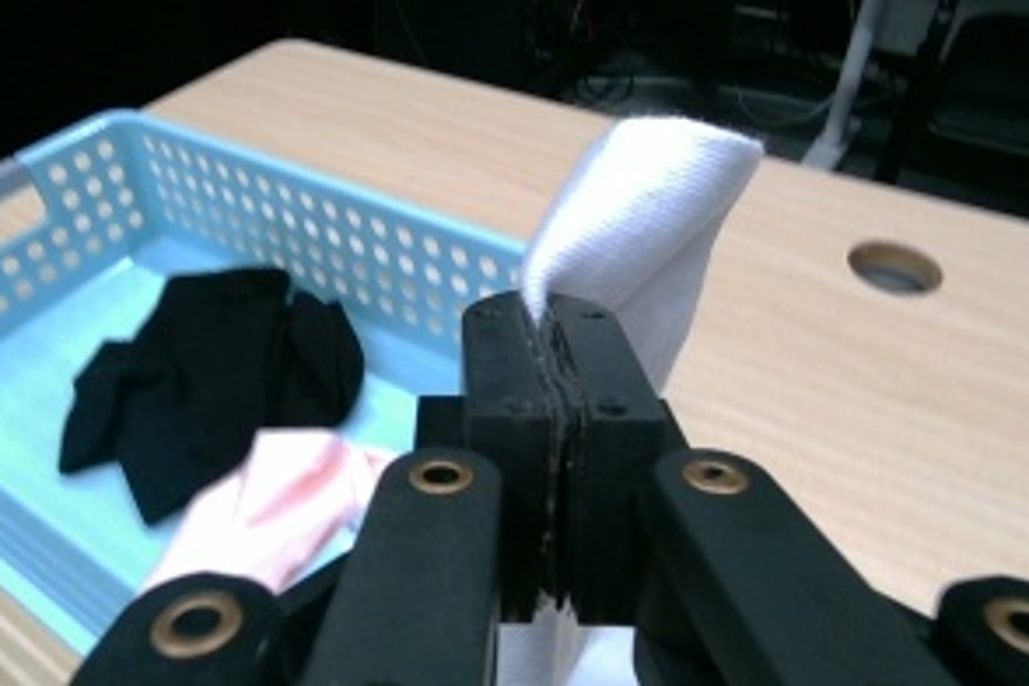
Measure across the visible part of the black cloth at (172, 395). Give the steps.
Real span ≈ 14.3 cm
Endpoints: (61, 456), (341, 305)
Apparent span = √((341 − 61)² + (456 − 305)²) = 318 px
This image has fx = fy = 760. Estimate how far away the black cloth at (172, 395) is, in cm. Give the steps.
Distance from the camera = focal length × real span / apparent span = 760 × 14.3 / 318 = 34.2 cm
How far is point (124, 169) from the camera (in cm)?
43.4
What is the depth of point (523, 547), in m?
0.083
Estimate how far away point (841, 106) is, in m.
1.527
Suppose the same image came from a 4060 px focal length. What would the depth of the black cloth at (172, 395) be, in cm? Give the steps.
Distance from the camera = focal length × real span / apparent span = 4060 × 14.3 / 318 = 182.6 cm
